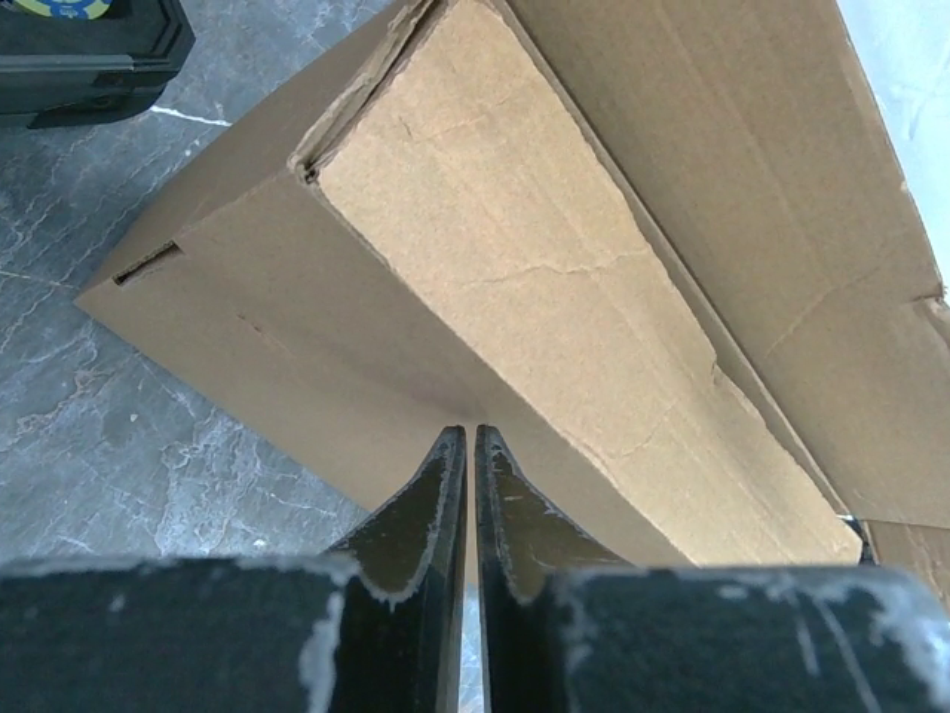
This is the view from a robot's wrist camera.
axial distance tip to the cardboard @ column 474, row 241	1.6 cm
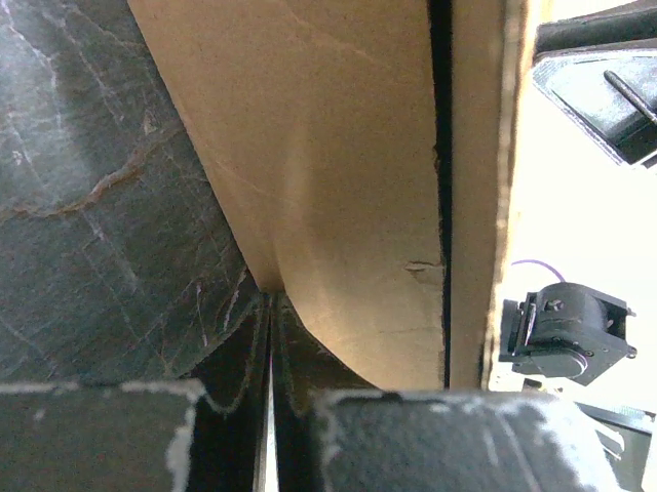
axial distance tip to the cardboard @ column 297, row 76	0.7 cm
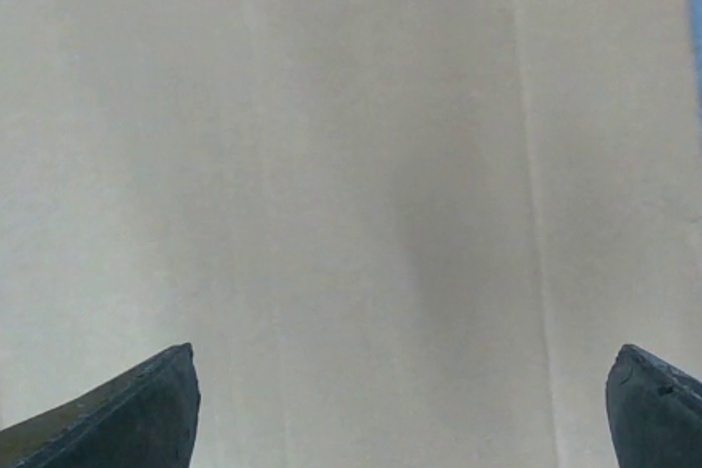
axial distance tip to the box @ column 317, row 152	12.3 cm
